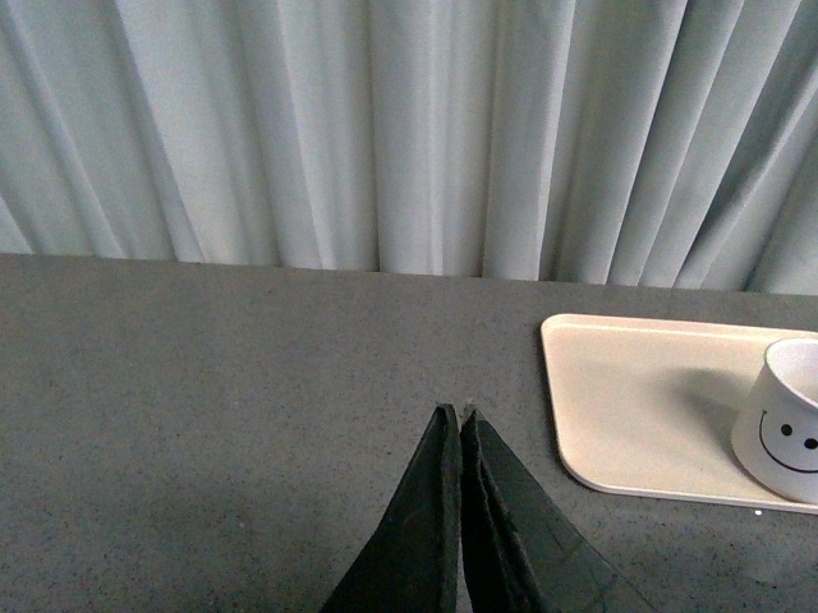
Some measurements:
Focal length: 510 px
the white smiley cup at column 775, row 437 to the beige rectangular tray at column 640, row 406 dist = 104 mm
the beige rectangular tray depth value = 438 mm
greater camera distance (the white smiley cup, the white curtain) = The white curtain
